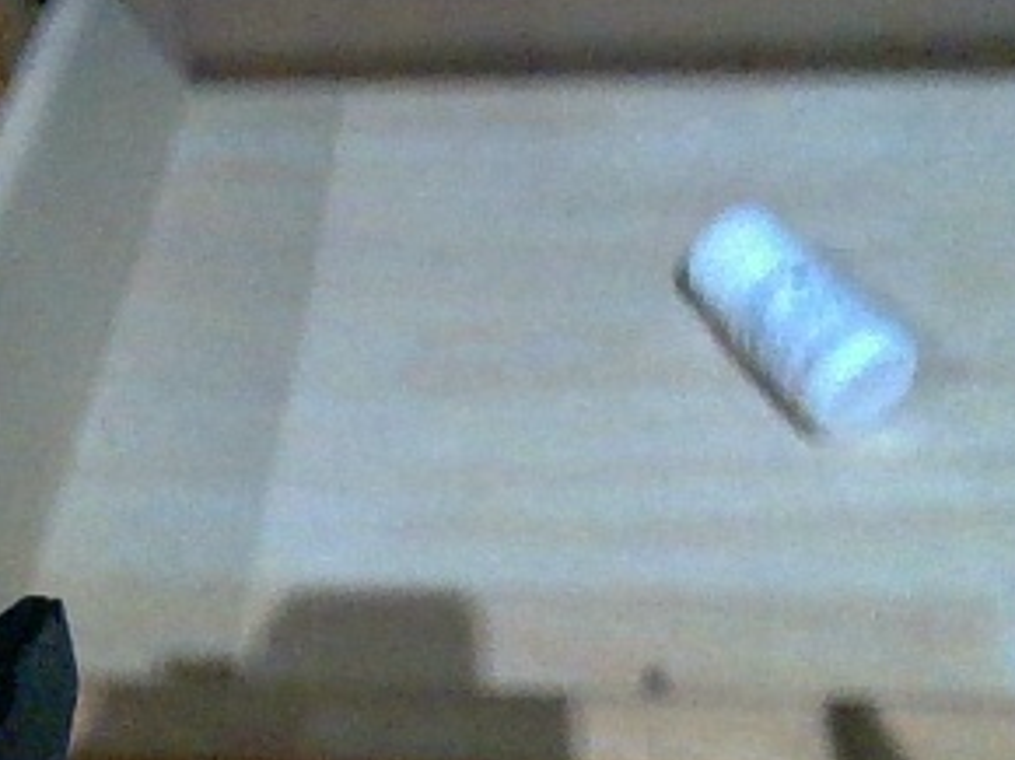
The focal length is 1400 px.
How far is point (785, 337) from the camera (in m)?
0.336
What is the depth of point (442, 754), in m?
0.184
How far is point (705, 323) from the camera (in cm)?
36.6
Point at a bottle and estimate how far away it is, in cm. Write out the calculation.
Pixel: (803, 316)
Edges: (703, 227), (891, 415)
Apparent span = √((891 - 703)² + (415 - 227)²) = 266 px
Real span ≈ 6.8 cm
Distance = focal length × real span / apparent span = 1400 × 6.8 / 266 = 35.8 cm
